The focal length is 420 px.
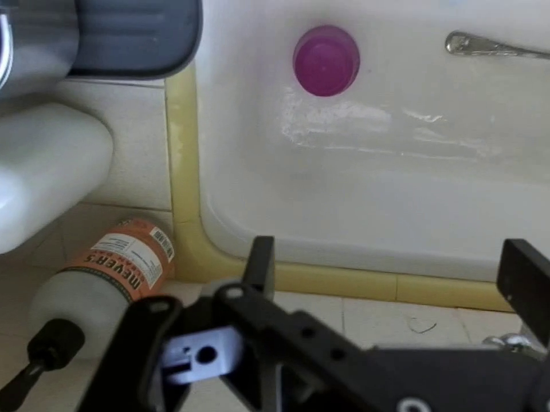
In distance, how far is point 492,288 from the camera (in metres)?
0.393

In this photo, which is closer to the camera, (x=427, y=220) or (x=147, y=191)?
(x=147, y=191)

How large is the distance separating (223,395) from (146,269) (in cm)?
11.3

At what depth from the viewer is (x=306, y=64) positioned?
1.319 feet

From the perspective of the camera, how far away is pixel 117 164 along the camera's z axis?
14.77 inches

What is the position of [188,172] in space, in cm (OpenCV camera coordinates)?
(-7.6, -3.0, 38.0)

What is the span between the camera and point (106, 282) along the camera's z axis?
300 mm

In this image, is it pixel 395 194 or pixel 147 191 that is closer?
pixel 147 191

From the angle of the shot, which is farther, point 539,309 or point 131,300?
point 131,300

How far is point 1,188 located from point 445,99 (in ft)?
1.440

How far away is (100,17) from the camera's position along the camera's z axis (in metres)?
0.283

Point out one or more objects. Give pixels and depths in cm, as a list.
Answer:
- orange-labelled bottle (131, 258): 32.9 cm

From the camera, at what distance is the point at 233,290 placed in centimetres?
11.6

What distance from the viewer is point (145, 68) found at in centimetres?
29.2

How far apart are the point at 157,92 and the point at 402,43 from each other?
281 mm

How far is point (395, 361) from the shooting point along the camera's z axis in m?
0.087

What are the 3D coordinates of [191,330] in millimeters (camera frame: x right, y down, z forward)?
(-22, 33, 112)
